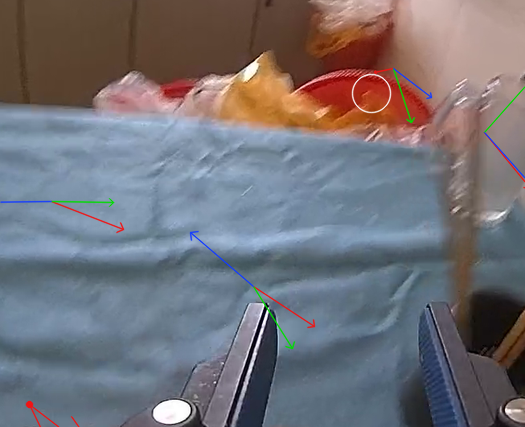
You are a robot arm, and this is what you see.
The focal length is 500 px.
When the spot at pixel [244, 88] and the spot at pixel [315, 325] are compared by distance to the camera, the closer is the spot at pixel [315, 325].
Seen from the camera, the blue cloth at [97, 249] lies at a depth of four hundred two millimetres.
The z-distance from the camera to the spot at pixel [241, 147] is five hundred forty-two millimetres.
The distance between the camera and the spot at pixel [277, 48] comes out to one thousand four hundred forty-nine millimetres.
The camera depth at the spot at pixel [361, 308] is three hundred ninety-nine millimetres.
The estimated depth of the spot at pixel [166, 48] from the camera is one thousand four hundred twenty-three millimetres.
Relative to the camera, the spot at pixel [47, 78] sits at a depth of one thousand four hundred forty-four millimetres.
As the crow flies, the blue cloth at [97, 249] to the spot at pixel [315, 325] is one hundred ninety-one millimetres.
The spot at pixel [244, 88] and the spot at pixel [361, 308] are five hundred thirty-seven millimetres apart.
